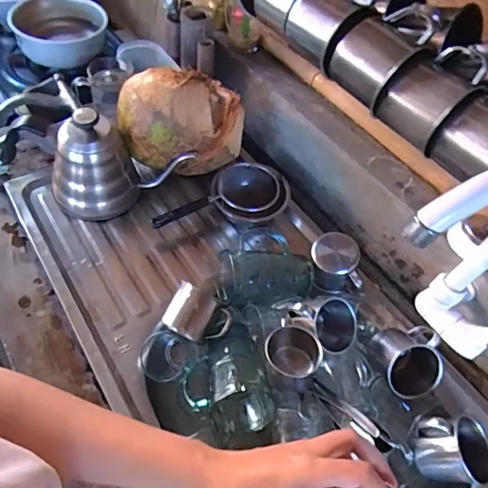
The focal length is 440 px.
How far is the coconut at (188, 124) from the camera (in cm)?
70.0
